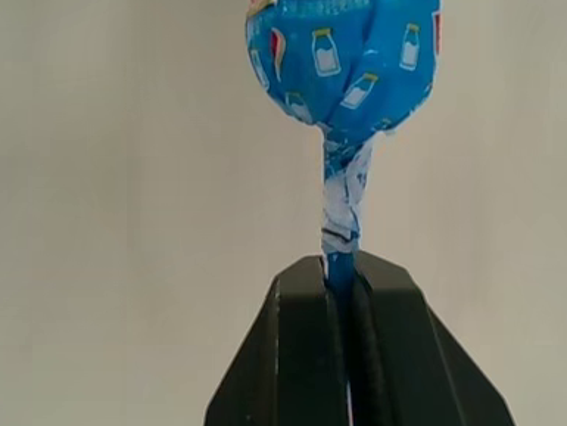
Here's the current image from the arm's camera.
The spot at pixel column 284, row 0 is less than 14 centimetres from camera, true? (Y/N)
Y

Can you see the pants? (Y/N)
N

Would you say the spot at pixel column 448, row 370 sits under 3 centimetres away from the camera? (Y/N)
N

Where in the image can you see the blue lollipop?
column 343, row 25

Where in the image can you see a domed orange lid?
domed orange lid not visible

